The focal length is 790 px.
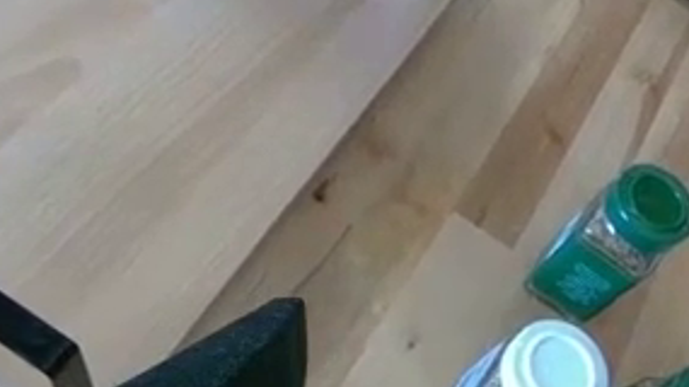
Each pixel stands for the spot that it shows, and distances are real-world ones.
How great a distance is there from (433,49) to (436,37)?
0.037 ft

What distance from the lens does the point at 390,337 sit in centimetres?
42.7

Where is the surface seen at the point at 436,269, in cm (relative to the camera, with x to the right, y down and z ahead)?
(5.4, 4.4, 45.4)

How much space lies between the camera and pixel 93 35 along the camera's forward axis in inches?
16.79

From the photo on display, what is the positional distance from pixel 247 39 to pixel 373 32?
0.248 feet

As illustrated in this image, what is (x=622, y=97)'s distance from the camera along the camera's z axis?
1.813 feet

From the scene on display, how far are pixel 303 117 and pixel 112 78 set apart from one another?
99 mm

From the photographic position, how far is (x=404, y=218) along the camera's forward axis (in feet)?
1.529

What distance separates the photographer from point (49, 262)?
1.194 feet

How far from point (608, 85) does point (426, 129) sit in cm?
15.5

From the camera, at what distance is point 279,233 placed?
1.458 feet

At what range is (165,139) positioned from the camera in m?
0.406

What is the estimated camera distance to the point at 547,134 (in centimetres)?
52.1

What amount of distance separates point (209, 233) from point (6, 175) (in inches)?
3.76

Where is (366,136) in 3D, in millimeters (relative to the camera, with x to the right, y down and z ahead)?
(15, -35, 489)

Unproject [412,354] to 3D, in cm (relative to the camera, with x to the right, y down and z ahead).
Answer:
(3.8, 8.7, 42.5)

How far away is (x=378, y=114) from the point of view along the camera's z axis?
498 millimetres

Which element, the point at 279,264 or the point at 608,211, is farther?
the point at 279,264

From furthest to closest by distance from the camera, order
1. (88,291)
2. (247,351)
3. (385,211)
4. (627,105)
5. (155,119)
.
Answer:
1. (627,105)
2. (385,211)
3. (155,119)
4. (88,291)
5. (247,351)

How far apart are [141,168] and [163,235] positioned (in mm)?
39

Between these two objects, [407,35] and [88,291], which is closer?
[88,291]

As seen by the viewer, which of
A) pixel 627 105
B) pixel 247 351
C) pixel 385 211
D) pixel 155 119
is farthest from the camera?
pixel 627 105
